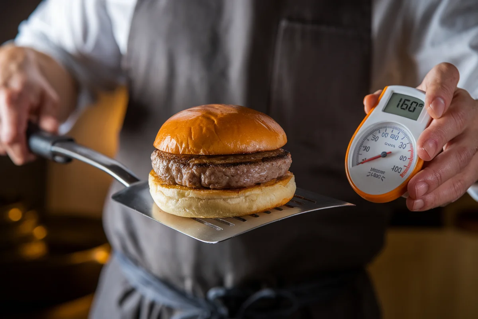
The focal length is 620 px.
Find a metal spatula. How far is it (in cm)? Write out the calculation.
Position in the image: (147, 205)
Opposite edges: (30, 148), (351, 205)
Apparent size = √((351 - 30)² + (205 - 148)²) = 326 px
Real size ≈ 27.4 cm
Distance from the camera = focal length · real size / apparent size = 620 · 27.4 / 326 = 52.1 cm
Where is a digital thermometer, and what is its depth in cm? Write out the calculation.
Position in the image: (387, 145)
Opposite edges: (367, 199), (409, 87)
Apparent size = √((409 - 367)² + (199 - 87)²) = 120 px
Real size ≈ 9.4 cm
Distance from the camera = focal length · real size / apparent size = 620 · 9.4 / 120 = 48.6 cm
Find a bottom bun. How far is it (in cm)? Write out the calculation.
Position in the image: (221, 197)
Opposite edges: (153, 199), (293, 196)
Apparent size = √((293 - 153)² + (199 - 196)²) = 140 px
Real size ≈ 11.3 cm
Distance from the camera = focal length · real size / apparent size = 620 · 11.3 / 140 = 50.0 cm
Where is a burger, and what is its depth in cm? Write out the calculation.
Position in the image: (220, 163)
Opposite edges: (152, 164), (291, 161)
Apparent size = √((291 - 152)² + (164 - 161)²) = 139 px
Real size ≈ 11.2 cm
Distance from the camera = focal length · real size / apparent size = 620 · 11.2 / 139 = 50.0 cm
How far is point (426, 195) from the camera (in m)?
0.47
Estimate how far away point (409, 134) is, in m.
0.48
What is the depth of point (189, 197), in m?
0.50
